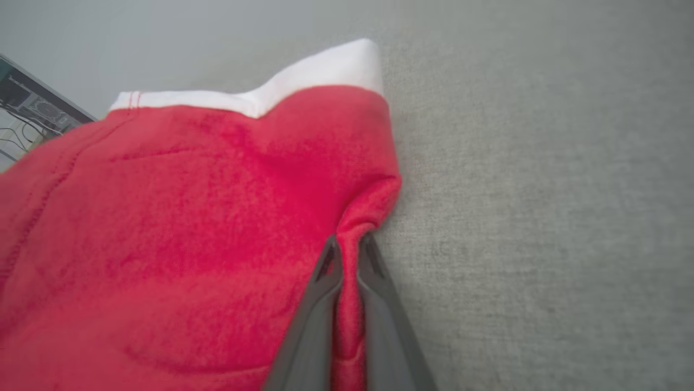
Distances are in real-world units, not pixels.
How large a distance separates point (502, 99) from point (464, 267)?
7.2 centimetres

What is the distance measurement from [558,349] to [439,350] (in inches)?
1.16

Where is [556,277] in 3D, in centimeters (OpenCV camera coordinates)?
(5.8, 1.7, 7.3)

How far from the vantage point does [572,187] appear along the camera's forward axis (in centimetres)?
8.1

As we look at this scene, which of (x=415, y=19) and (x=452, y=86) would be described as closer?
(x=452, y=86)

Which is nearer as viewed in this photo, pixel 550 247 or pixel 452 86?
pixel 550 247

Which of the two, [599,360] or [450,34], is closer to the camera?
[599,360]

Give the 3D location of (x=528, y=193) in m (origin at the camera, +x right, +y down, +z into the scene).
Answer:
(0.059, -0.008, 0.086)

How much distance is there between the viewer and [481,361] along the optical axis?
0.072 metres

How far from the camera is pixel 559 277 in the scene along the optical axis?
2.87 inches

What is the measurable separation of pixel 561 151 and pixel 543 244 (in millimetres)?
34

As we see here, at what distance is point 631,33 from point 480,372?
0.138 meters

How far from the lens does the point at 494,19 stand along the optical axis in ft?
0.432

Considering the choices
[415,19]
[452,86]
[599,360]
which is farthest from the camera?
[415,19]

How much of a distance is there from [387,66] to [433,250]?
111 millimetres

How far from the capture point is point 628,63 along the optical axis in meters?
0.091

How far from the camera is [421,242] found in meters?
0.093

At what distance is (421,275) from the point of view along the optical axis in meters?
0.089

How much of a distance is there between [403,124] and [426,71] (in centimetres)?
3.5

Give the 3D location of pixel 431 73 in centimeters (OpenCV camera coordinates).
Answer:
(4.2, -7.1, 13.1)

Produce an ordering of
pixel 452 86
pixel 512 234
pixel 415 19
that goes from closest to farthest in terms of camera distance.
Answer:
pixel 512 234, pixel 452 86, pixel 415 19

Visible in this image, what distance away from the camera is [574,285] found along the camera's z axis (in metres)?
0.071

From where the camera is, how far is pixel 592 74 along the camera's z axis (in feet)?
0.314
